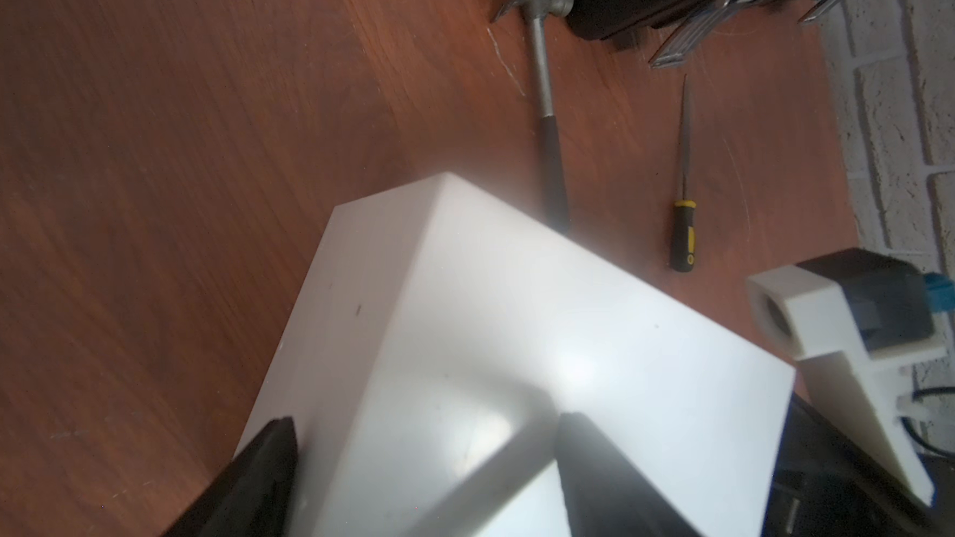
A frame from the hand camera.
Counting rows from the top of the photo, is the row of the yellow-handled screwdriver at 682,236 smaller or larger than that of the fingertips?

smaller

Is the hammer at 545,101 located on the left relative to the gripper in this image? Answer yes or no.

no

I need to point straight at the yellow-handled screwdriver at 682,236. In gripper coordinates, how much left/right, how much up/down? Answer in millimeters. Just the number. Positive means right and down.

(229, 74)

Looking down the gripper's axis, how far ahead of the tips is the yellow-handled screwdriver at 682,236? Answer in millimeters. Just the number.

223

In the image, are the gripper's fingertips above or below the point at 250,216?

below

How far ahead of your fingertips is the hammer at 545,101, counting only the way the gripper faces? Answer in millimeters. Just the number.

215

